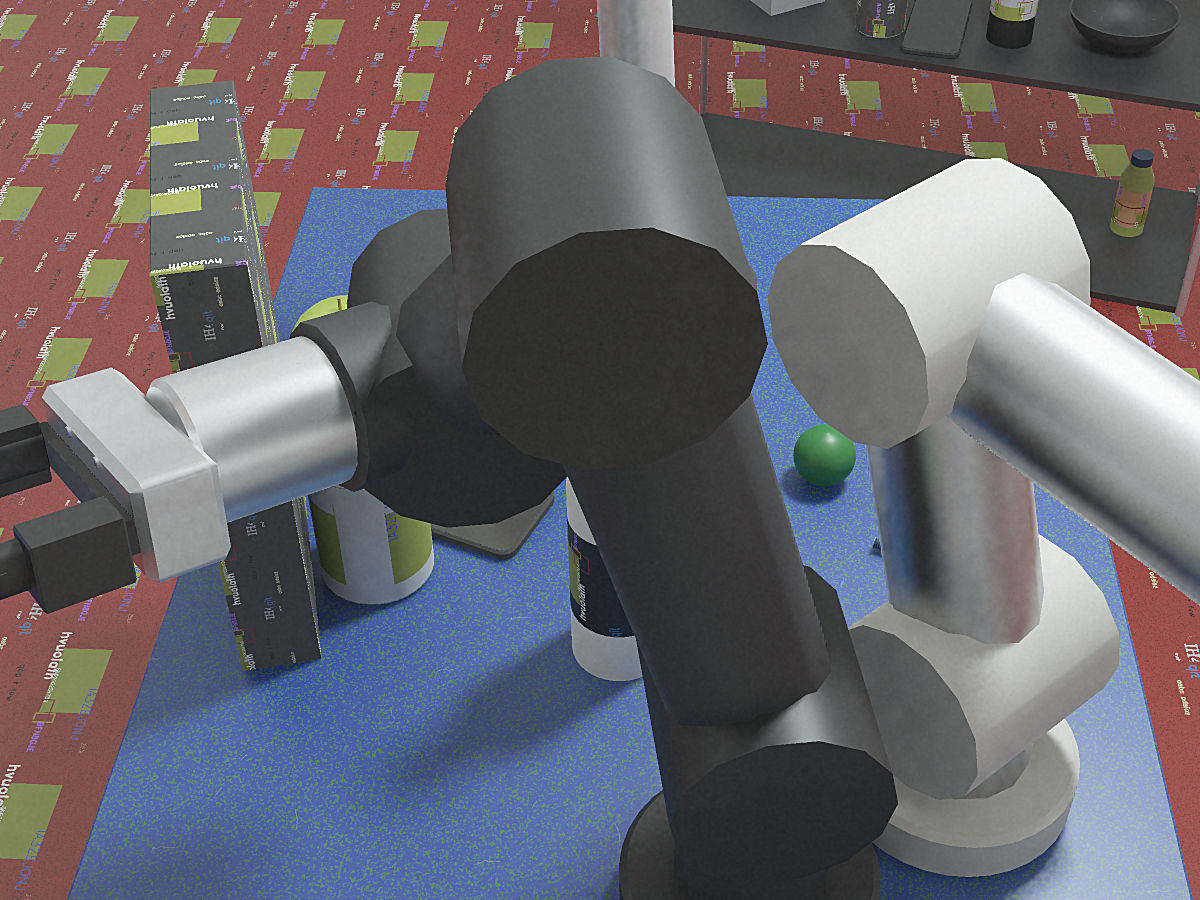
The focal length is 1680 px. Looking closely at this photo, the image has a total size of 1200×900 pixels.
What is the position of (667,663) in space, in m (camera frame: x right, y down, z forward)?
(0.029, 0.093, 0.730)

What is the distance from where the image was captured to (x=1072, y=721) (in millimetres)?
1003

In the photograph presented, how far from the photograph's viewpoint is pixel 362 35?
2.936 meters

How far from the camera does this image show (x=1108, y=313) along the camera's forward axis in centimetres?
230.8

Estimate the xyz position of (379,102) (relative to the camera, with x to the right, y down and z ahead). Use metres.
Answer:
(-0.363, -0.572, 2.763)

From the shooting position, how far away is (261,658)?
1.037 m

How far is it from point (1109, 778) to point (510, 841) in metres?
0.348

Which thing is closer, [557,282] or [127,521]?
[557,282]

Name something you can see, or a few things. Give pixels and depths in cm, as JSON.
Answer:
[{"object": "ball", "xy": [824, 456], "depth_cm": 113.0}]

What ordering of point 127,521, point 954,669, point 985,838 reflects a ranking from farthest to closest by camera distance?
point 985,838 → point 954,669 → point 127,521

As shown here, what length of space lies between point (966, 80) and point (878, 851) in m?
2.083

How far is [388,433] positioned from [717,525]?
167mm

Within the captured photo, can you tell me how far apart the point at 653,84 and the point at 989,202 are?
0.220 meters

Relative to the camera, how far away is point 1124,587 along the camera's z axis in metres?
1.922

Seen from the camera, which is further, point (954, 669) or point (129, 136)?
point (129, 136)

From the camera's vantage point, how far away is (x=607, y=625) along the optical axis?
0.999 metres

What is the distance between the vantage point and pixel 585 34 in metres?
2.927

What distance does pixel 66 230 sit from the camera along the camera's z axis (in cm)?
249.7
